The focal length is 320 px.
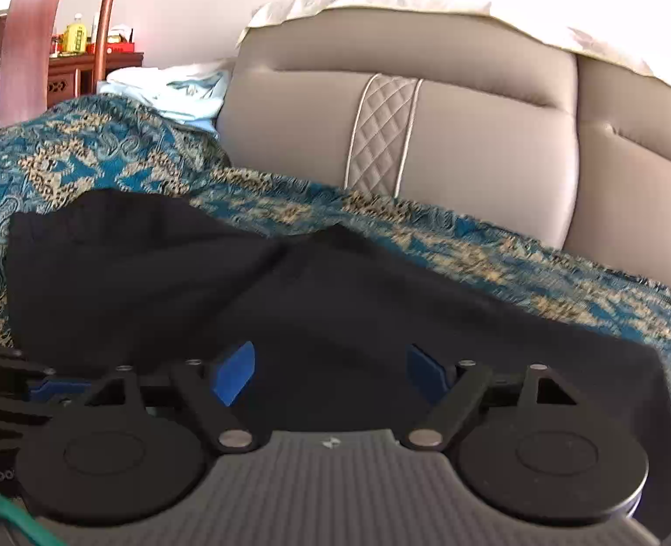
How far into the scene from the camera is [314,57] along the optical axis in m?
0.516

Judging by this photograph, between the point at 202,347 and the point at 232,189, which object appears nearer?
the point at 202,347

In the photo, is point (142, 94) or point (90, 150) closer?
point (90, 150)

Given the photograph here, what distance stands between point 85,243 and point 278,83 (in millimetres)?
455

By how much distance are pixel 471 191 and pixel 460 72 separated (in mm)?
213

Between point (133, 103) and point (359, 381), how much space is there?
59.7 cm

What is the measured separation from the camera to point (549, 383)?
74 mm

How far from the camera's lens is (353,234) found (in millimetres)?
270

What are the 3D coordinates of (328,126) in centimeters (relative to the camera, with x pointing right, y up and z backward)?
(-1.1, 23.5, -49.0)

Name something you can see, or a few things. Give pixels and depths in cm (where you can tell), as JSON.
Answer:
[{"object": "throw", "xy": [95, 144], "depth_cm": 36.3}, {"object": "wooden cabinet", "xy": [62, 85]}, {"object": "beige leather sofa backrest", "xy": [465, 140], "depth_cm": 43.0}, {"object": "pants", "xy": [335, 301], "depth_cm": 20.3}]

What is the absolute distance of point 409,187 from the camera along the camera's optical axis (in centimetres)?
46.6

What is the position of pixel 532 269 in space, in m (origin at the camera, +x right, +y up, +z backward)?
(0.220, 0.002, -0.317)

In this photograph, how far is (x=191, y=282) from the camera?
0.208m

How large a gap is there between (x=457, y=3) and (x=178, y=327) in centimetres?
63.3

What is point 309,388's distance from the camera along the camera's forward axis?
160mm

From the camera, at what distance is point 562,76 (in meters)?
0.386

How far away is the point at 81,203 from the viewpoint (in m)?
0.290

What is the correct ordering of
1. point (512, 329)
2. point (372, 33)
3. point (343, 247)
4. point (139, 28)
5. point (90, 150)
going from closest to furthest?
point (512, 329) < point (343, 247) < point (90, 150) < point (372, 33) < point (139, 28)
